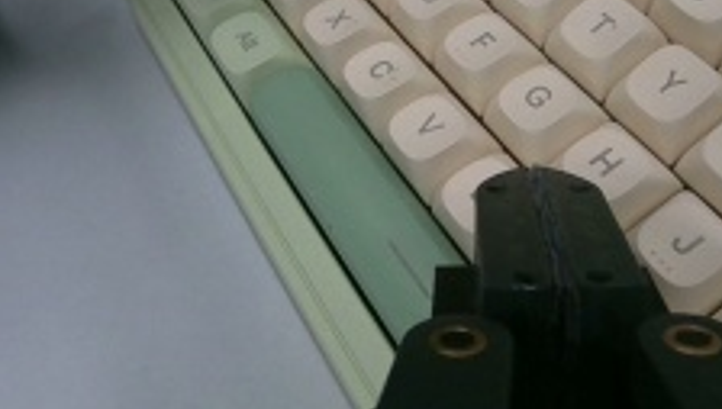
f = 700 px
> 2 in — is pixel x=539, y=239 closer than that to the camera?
no
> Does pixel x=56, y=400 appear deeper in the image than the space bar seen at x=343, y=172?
yes
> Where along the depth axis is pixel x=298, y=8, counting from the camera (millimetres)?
162
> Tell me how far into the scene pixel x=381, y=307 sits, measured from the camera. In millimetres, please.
121
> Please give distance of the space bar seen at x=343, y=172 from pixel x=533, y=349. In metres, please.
0.072
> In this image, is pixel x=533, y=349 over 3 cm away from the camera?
yes
